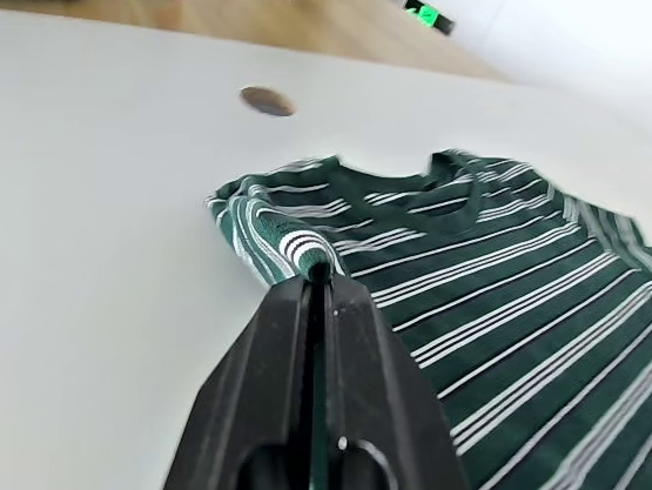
1. I'd like the distance from the camera to the surface at 624,241.
33.8 cm
2. Now find how far the surface at 343,255 is from the surface at 624,241.
31.4 cm
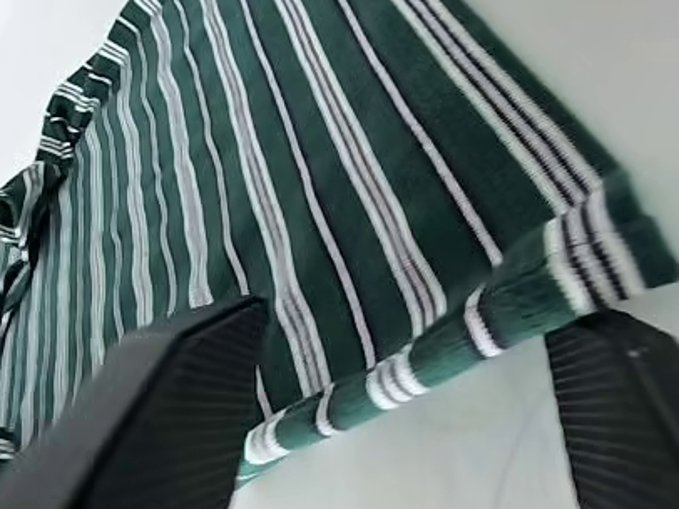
3. I'd like the distance from the camera to the surface at 390,317.
11.8 cm
4. Now find how far the surface at 592,325 is from the surface at 418,221.
5.7 cm
